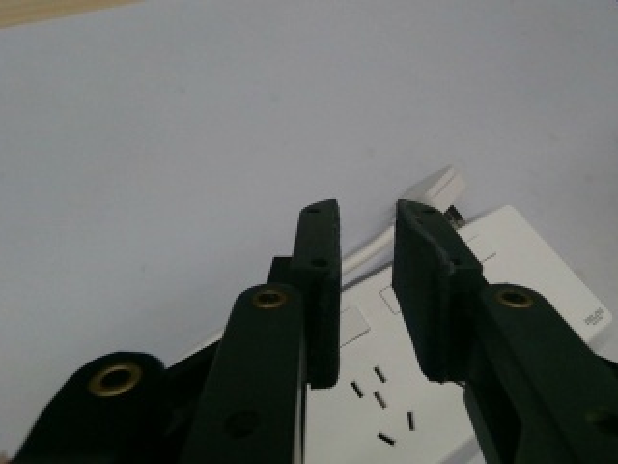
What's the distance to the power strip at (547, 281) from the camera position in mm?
219
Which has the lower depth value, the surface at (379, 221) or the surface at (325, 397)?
surface at (325, 397)
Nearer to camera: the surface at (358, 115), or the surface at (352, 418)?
surface at (352, 418)
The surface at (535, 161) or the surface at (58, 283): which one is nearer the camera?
surface at (58, 283)
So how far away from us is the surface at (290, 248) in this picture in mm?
247
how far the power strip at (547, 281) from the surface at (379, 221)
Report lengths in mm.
101
